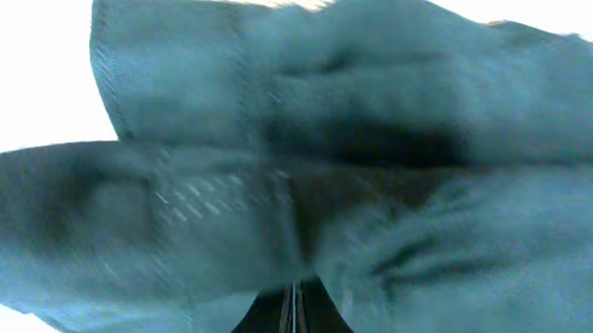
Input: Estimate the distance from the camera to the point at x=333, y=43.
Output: Estimated at 11.6 cm.
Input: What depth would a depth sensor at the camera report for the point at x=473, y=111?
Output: Maybe 13.1 cm.
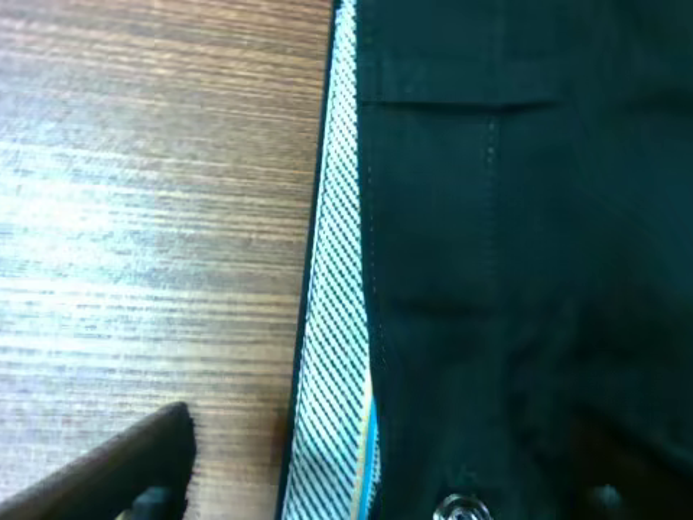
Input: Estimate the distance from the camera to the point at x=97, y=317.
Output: Estimated at 12.5 cm.
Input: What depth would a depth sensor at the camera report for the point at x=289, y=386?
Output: Maybe 12.5 cm.
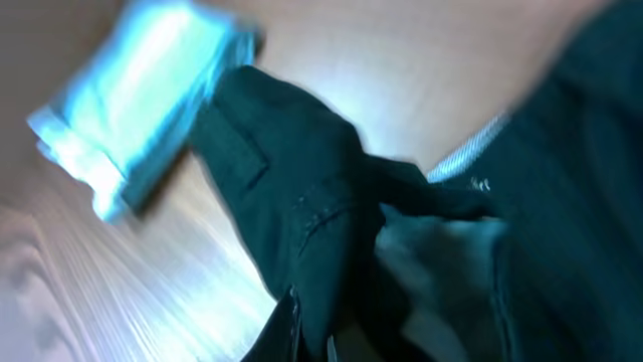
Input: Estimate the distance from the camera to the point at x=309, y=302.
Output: Estimated at 7.7 cm.
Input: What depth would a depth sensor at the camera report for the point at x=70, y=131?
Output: Maybe 43.5 cm.
